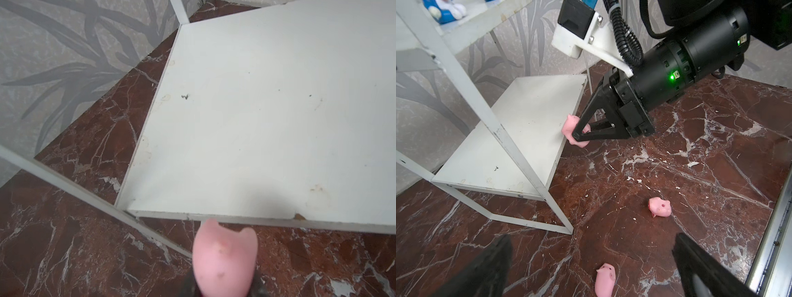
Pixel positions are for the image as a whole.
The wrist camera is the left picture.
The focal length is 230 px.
The scene depth at the pink pig at (224, 268) is 7.4 centimetres.
The distance from the camera to the spot at (222, 129) is 16.4 centimetres.
The nearer to the camera, of the spot at (133, 34) and the spot at (290, 184), is the spot at (290, 184).
The pink pig at (224, 268) and the spot at (290, 184) sit about 7.0 centimetres from each other.
A straight line from the spot at (332, 166) to the spot at (69, 157) would be 48.1 centimetres long.
When the spot at (97, 11) and the spot at (332, 166) are compared by distance to the camera, the closer is the spot at (332, 166).
